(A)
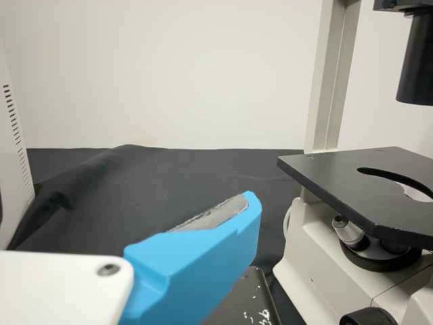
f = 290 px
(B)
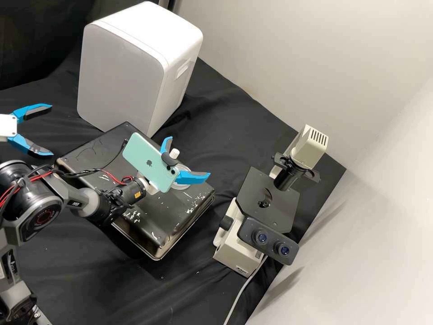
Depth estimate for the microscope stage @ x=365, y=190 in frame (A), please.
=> 27.3 centimetres
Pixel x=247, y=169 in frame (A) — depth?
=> 78.9 centimetres
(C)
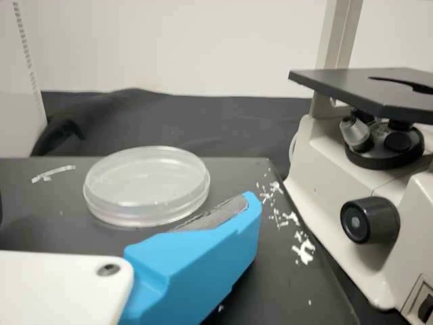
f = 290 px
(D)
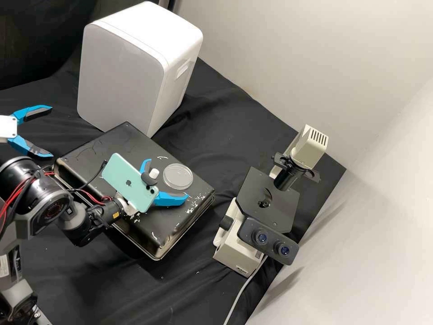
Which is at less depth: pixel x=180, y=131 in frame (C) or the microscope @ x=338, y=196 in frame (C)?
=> the microscope @ x=338, y=196 in frame (C)
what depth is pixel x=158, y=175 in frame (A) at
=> 75.8 centimetres
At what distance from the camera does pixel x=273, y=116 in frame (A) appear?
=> 91.8 centimetres
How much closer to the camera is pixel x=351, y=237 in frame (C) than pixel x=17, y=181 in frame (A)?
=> 24.1 centimetres
